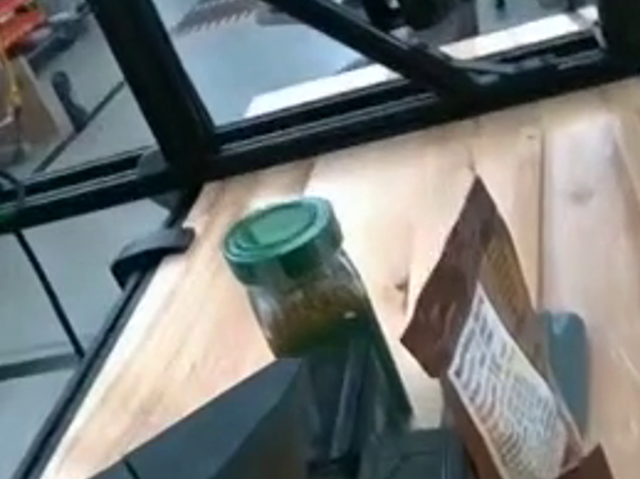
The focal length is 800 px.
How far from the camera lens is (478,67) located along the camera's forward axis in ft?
1.955

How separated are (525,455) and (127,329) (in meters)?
0.338

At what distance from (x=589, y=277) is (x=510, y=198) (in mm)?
103

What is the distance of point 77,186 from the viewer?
2.354ft

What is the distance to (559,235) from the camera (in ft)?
1.397

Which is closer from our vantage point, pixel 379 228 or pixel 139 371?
pixel 139 371

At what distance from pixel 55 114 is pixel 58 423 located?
345.4cm

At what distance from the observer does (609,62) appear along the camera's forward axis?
0.564 m

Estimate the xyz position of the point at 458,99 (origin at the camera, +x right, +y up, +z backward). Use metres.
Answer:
(0.106, 0.105, -0.597)

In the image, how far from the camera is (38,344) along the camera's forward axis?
2.203 m

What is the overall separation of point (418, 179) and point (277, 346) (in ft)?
0.858

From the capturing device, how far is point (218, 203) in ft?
2.054

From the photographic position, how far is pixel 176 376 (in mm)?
444

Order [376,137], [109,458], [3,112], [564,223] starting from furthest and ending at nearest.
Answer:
[3,112], [376,137], [564,223], [109,458]

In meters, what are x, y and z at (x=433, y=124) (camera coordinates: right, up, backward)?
(0.089, 0.088, -0.610)

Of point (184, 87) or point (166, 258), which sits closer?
point (166, 258)

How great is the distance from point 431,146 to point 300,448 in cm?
50.1

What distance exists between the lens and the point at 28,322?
2.341 m

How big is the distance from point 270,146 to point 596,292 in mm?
337

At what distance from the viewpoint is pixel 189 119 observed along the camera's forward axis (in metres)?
0.647

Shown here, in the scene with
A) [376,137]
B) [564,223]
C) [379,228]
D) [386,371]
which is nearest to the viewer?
[386,371]

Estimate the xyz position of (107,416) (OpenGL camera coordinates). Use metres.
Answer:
(-0.110, -0.094, -0.436)
